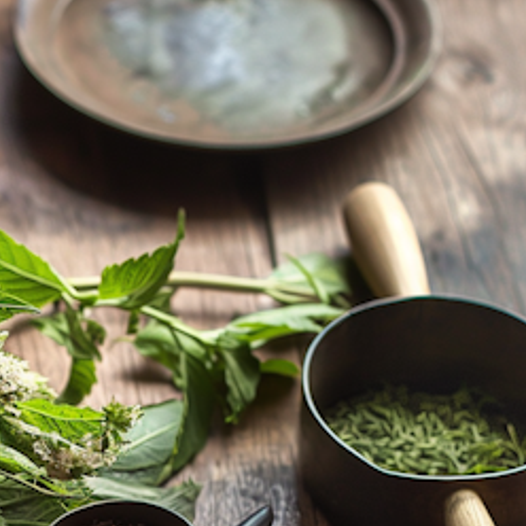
Need depth of the metal plate @ (228,22) from the camera. Roughly is fine. Tell me briefly. It's 56 inches away.
Need depth of the metal saucepan from the camera. Roughly is fine. Tell me briefly. It's 46 inches away.
Need depth of pixel (374,334) from the camera. Roughly is fine. Tell me briefly. It's 46 inches away.
